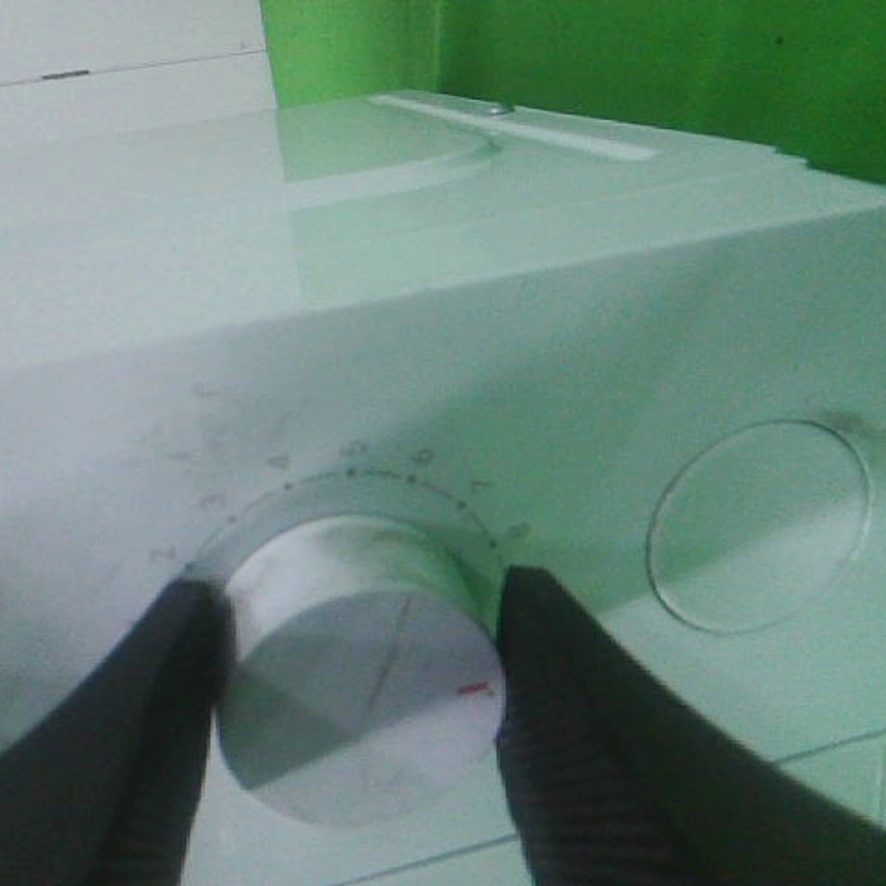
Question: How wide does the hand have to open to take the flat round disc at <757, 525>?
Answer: About 0.03 meters

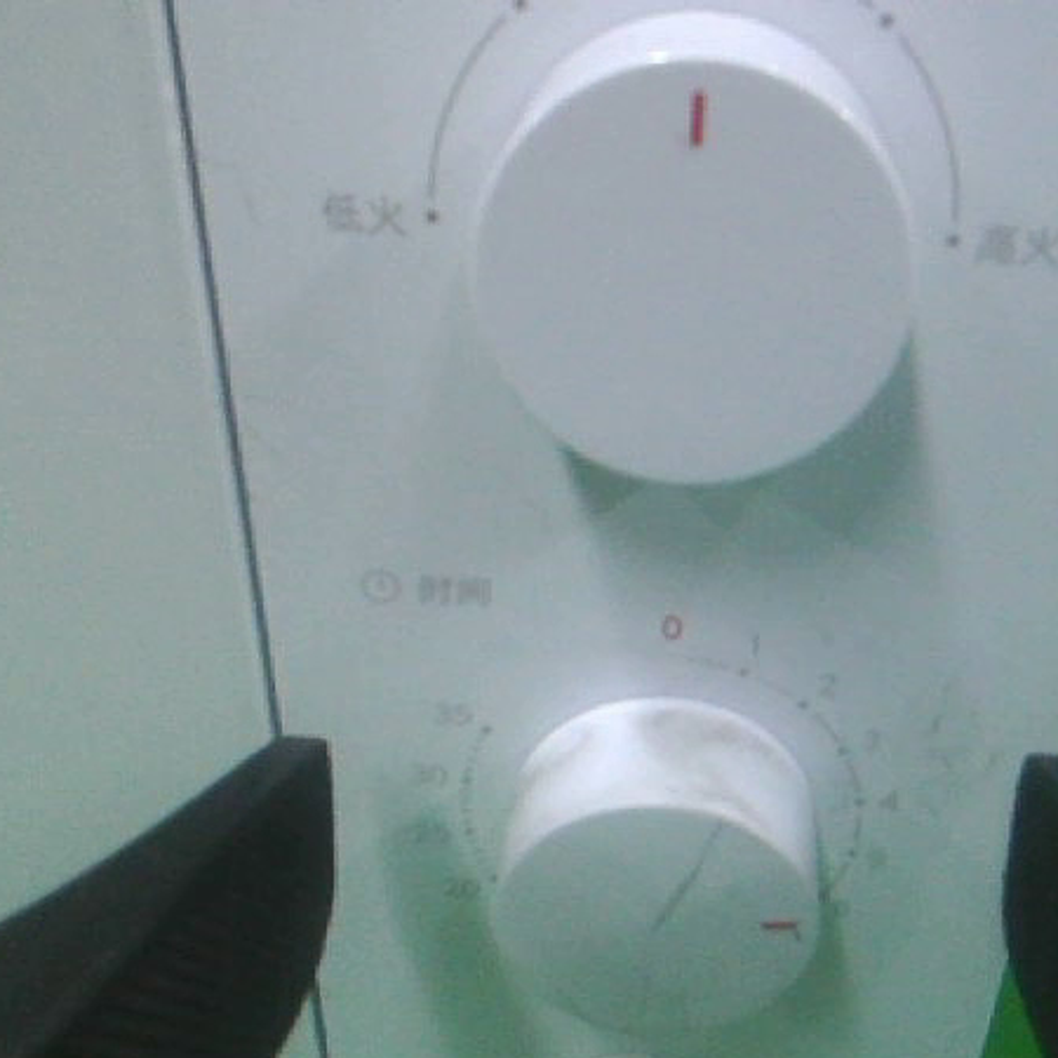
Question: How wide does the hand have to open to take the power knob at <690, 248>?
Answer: About 0.03 meters

